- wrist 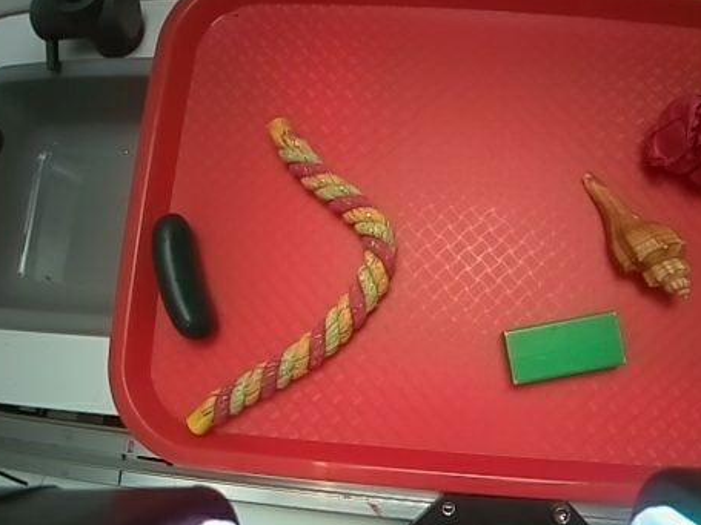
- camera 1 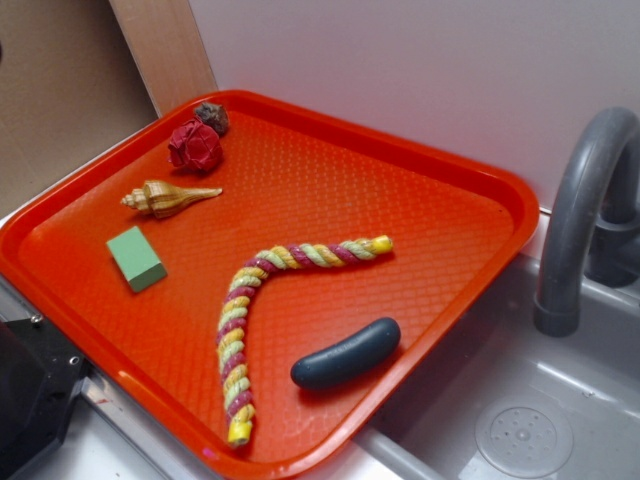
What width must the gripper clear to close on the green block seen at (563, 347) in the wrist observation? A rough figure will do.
3 centimetres.
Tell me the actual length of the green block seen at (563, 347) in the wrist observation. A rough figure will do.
6 centimetres.
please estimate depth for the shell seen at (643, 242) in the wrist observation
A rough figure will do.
26 centimetres.
